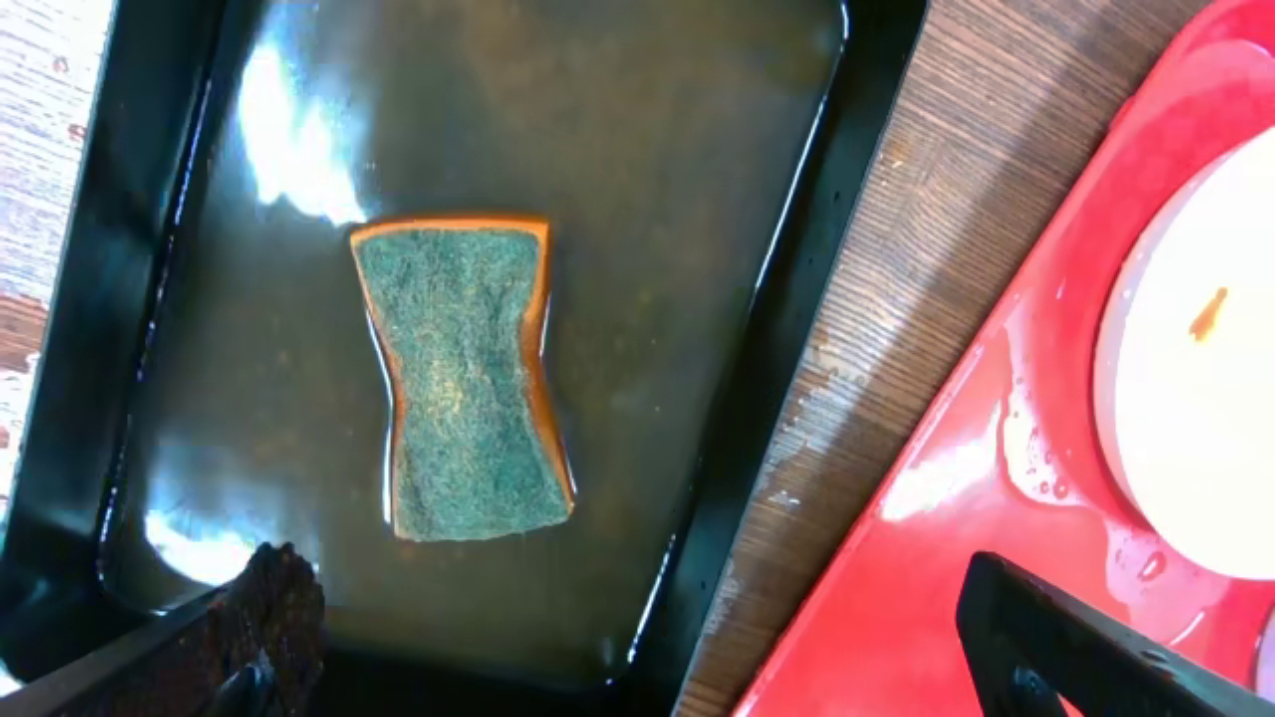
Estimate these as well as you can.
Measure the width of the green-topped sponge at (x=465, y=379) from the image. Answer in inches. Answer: 1.7 in
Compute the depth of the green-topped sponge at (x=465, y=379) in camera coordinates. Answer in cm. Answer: 18.2 cm.
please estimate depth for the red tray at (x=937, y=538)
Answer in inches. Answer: About 9.9 in.
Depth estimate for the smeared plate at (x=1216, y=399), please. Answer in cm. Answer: Around 26.1 cm.
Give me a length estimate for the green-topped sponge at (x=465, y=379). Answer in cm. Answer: Estimated 9.4 cm.
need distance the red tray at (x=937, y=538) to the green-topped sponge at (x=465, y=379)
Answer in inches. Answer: They're about 7.5 in apart.
